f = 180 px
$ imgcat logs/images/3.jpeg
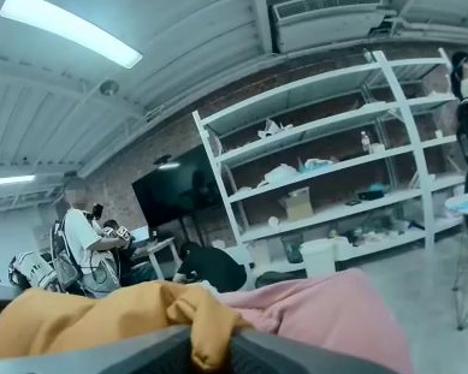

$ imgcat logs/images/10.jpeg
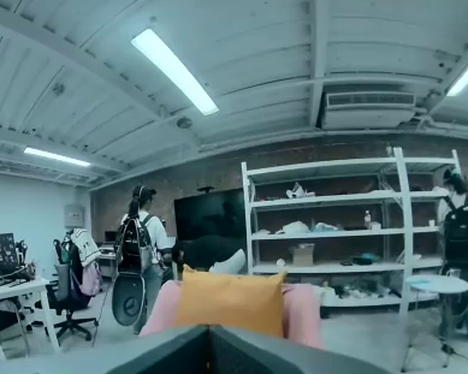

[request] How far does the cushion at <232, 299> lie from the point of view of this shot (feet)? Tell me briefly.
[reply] 1.5 feet.
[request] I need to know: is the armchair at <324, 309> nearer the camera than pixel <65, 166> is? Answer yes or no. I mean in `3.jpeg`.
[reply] yes
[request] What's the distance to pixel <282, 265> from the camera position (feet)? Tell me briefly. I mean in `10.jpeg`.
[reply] About 6.9 feet.
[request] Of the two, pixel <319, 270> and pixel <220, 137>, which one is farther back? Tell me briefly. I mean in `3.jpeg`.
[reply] The farther one is pixel <220, 137>.
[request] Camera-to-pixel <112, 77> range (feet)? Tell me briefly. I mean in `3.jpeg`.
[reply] It's roughly 6.1 feet from the lens.
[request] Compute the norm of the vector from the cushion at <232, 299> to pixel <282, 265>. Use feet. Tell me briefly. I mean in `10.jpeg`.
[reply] Roughly 6.1 feet in a straight line.
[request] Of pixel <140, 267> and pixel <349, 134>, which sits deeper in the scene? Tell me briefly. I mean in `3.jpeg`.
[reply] Pixel <349, 134> is the more distant one.
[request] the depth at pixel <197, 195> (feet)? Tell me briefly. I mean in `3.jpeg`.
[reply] Estimated at 7.1 feet.
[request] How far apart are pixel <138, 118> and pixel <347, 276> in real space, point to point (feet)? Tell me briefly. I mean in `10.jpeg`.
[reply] The distance is about 12.6 feet.
